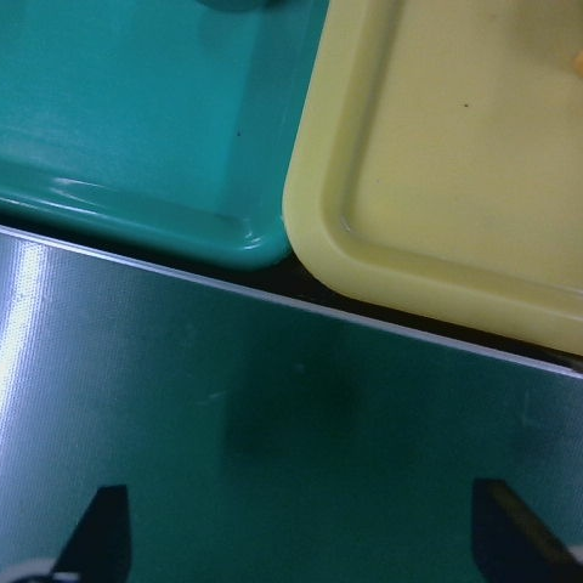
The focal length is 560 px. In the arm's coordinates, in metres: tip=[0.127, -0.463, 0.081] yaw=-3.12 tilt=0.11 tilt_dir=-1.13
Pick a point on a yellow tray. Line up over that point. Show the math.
Yellow tray: at (464, 185)
Where the gripper would land: (295, 474)
Gap right in the picture ≈ 0.073 m
Gap up in the picture ≈ 0.099 m
Picture right, in the arm's axes = (cos(yaw), sin(yaw)) = (cos(-3.12), sin(-3.12)) = (-1.000, -0.022)
Picture up, in the arm's axes = (-sin(yaw), cos(yaw)) = (0.022, -1.000)
Move = gap right * picture right + gap up * picture up = 0.073 * (-1.000, -0.022) + 0.099 * (0.022, -1.000) = (-0.071, -0.101) m
Goal = tip + move = (0.127, -0.463) + (-0.071, -0.101) = (0.056, -0.564) m
Distance to move = sqrt((-0.071)^2 + (-0.101)^2) = 0.123 m
Lined up before moving (within 0.02 m)? 0.123 >= 0.02, so no
